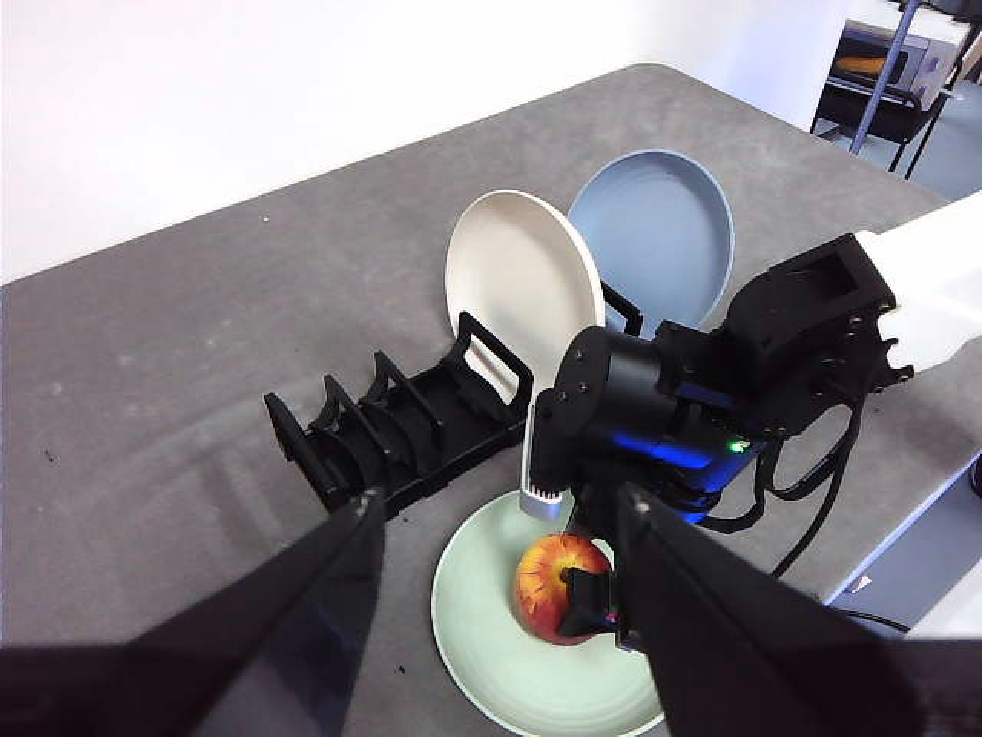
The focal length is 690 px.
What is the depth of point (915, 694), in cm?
5.3
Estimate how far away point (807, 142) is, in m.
1.013
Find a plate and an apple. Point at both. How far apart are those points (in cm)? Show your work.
Plate: pixel (652, 218), depth: about 68.9 cm
Apple: pixel (540, 579), depth: about 48.1 cm
Offset in the image plane: about 31.8 cm
Depth offset = 68.9 - 48.1 = 20.8 cm
Distance = sqrt(offset in the image plane^2 + depth offset^2) = sqrt(31.8^2 + 20.8^2) = 38.0 cm
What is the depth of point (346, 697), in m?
0.074
